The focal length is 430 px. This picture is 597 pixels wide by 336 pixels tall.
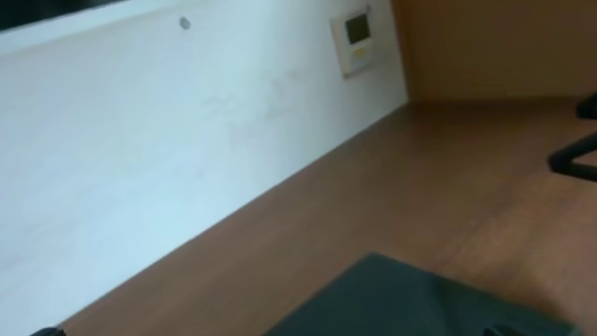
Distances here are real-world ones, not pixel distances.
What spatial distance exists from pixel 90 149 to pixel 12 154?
0.098 meters

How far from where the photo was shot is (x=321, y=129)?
927 millimetres

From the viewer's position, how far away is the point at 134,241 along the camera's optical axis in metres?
0.655

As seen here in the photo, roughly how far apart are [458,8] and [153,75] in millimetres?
683

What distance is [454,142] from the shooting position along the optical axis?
82.5cm

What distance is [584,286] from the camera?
1.387 ft

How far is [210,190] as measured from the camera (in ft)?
2.444

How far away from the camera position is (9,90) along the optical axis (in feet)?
1.744

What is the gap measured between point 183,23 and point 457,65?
641 mm

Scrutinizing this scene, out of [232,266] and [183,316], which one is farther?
[232,266]

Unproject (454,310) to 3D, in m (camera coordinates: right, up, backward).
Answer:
(0.117, -0.107, -0.322)

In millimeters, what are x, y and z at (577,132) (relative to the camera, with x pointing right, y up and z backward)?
(459, 58, -733)

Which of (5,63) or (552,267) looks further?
(5,63)

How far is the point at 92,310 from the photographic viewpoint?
0.600 meters

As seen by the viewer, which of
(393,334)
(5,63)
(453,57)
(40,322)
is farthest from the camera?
(453,57)

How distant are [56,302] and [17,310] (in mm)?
48

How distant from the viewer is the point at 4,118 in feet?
1.733

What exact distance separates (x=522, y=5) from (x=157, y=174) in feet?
2.543

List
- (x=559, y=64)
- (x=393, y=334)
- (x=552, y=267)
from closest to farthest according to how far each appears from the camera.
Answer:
1. (x=393, y=334)
2. (x=552, y=267)
3. (x=559, y=64)

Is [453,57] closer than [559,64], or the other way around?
[559,64]

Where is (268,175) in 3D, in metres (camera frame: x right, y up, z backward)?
(-0.059, -0.016, -0.834)

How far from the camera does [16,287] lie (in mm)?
544

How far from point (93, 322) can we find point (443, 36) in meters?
0.918
